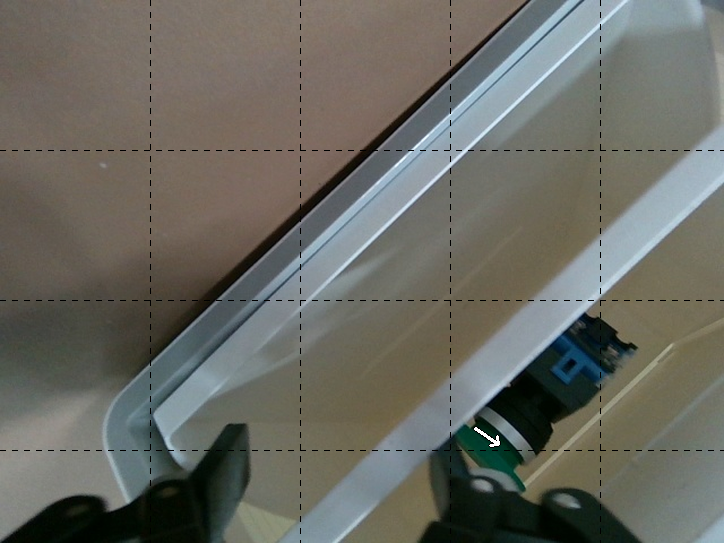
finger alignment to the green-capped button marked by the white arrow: Right: 64 millimeters, down: 7 millimeters.
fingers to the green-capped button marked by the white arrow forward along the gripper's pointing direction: 12 millimeters.
